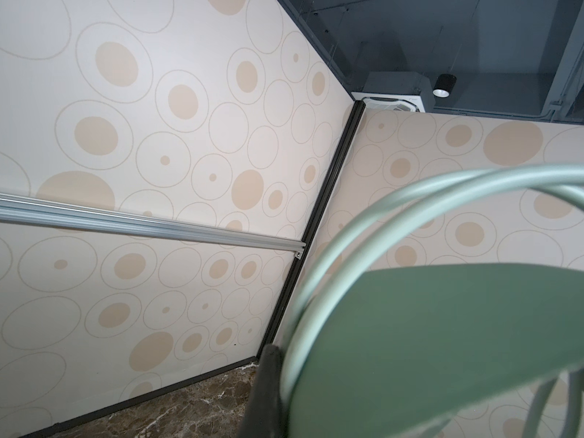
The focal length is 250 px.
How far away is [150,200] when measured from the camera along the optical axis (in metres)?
0.49

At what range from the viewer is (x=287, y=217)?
806mm

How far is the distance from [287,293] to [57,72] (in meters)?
0.80

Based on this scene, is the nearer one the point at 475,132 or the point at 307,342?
the point at 307,342

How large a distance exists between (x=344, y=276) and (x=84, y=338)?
64.9cm

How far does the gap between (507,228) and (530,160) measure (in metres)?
0.15

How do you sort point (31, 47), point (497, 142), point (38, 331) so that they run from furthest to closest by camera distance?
1. point (497, 142)
2. point (38, 331)
3. point (31, 47)

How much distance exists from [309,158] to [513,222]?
0.53 m

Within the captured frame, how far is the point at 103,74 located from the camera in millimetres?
377

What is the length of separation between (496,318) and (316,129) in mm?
758

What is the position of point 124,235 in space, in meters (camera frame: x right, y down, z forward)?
(-0.334, 0.030, 0.478)

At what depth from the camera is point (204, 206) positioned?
1.898ft

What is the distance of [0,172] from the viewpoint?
1.096 feet

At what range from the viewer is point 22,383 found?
1.438ft

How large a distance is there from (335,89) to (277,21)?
0.891ft

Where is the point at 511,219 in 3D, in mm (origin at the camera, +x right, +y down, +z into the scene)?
(508, 1, 584)

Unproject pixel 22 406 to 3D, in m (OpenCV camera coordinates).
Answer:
(-0.512, 0.332, 0.448)

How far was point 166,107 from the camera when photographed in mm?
453

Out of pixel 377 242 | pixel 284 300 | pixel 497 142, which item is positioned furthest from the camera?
pixel 284 300

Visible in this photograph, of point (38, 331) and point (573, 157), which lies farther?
point (573, 157)

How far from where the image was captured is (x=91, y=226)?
40.3 centimetres

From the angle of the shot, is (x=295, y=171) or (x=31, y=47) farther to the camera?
(x=295, y=171)

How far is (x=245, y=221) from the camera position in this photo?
686 millimetres
